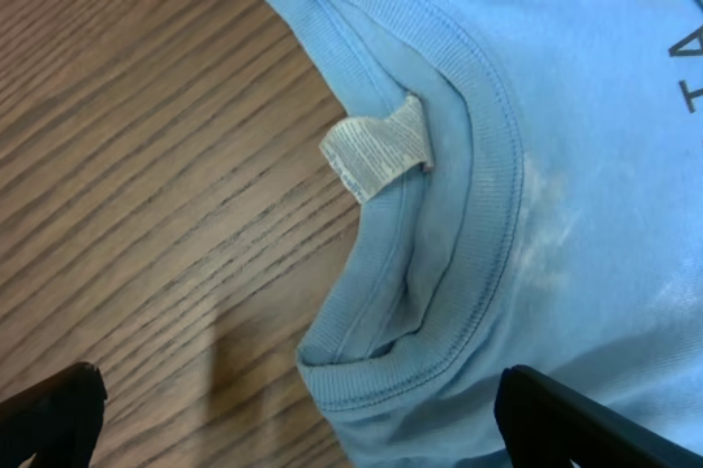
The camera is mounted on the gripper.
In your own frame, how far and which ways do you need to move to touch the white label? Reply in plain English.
2.5 cm to the right, 3.8 cm up and 6.9 cm forward to reach the white label.
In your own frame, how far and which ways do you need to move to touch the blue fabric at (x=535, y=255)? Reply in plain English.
7.8 cm to the right, 0.6 cm up and 5.3 cm forward to reach the blue fabric.
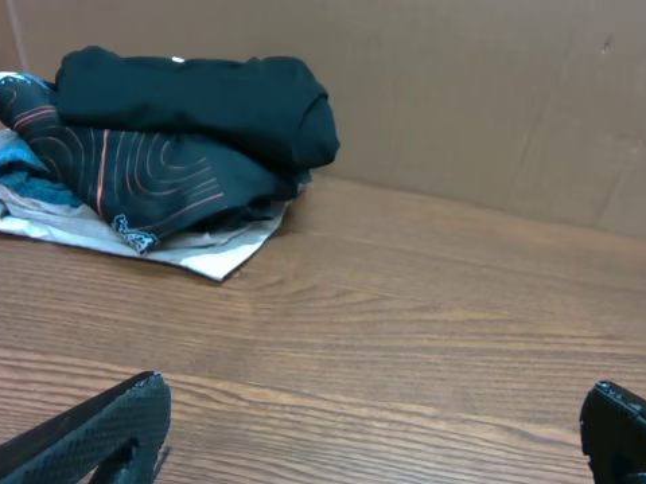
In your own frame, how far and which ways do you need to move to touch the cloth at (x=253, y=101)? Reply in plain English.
11.2 cm to the left, 1.5 cm up and 33.2 cm forward to reach the cloth at (x=253, y=101).
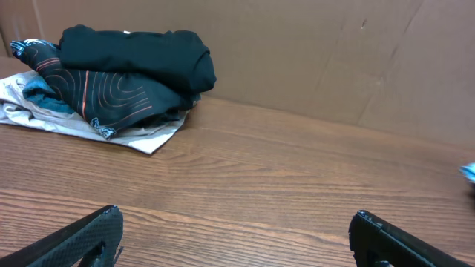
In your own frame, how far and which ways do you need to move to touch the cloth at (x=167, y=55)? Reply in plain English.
11.3 cm to the left, 1.5 cm up and 32.9 cm forward to reach the cloth at (x=167, y=55).
